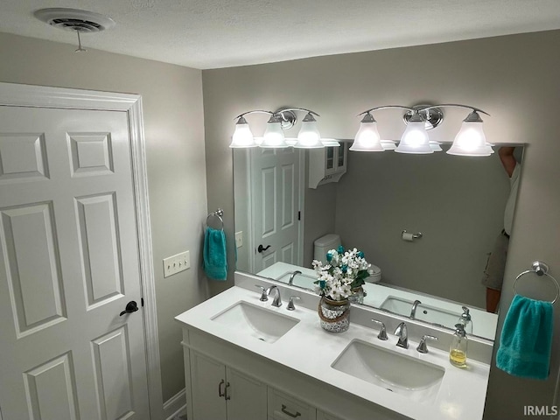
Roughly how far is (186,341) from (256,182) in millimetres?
988

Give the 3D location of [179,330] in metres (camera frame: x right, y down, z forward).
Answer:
(-0.65, 0.78, 2.35)

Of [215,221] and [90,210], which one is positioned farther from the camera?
[215,221]

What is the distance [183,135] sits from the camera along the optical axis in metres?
2.17

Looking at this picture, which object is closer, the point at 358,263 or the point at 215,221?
the point at 358,263

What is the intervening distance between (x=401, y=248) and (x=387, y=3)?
3.87ft

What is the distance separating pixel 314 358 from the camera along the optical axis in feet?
5.31

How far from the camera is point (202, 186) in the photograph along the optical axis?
2.36 m

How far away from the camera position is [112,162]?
183cm

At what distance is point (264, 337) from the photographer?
206 cm

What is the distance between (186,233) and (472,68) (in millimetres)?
1744

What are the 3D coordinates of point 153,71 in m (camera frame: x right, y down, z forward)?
(-0.68, -0.74, 1.95)

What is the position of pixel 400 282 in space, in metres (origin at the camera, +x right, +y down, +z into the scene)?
(0.62, 0.37, 1.87)

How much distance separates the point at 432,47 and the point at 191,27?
97cm

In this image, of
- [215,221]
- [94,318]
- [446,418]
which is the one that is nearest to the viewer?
[446,418]

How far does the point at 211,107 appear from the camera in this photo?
2229 mm

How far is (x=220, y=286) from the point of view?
8.15 ft

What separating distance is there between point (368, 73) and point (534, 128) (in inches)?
27.6

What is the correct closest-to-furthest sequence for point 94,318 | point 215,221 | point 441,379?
point 441,379 < point 94,318 < point 215,221

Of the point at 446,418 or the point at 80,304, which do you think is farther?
the point at 80,304

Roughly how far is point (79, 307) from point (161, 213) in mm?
635

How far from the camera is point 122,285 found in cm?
196

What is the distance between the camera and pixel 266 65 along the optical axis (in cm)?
196
